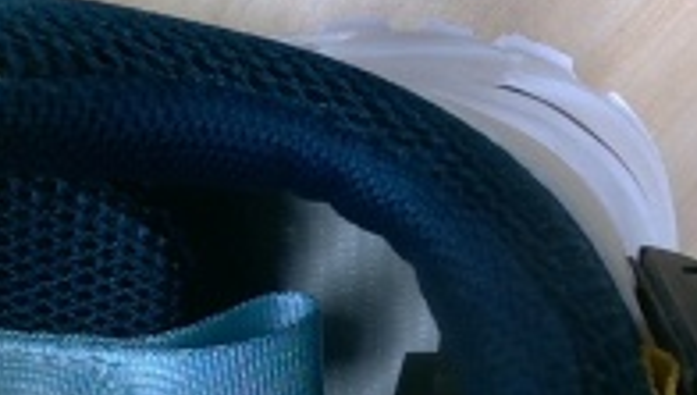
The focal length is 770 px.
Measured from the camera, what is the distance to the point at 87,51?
7.9 centimetres

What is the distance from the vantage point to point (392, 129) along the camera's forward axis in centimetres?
7.6

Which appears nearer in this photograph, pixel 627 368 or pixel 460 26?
pixel 627 368

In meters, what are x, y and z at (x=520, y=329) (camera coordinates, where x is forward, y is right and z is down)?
(0.069, 0.016, 0.012)

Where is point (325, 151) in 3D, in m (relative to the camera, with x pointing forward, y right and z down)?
(0.076, -0.002, -0.004)

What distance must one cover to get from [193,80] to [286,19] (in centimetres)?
12.1

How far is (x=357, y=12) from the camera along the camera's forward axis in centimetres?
19.0

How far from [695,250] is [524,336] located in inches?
5.37

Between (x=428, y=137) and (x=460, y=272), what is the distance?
0.01 meters

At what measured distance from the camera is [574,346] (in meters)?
0.07

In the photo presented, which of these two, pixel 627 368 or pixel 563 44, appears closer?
pixel 627 368

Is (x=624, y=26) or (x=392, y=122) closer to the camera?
(x=392, y=122)

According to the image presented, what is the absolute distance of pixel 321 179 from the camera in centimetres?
7.7

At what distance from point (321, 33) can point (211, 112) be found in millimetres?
117

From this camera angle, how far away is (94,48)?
7.9 centimetres

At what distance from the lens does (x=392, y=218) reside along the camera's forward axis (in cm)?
7.5

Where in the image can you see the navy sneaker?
(108,193)

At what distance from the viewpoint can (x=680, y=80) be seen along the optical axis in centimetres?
17.8
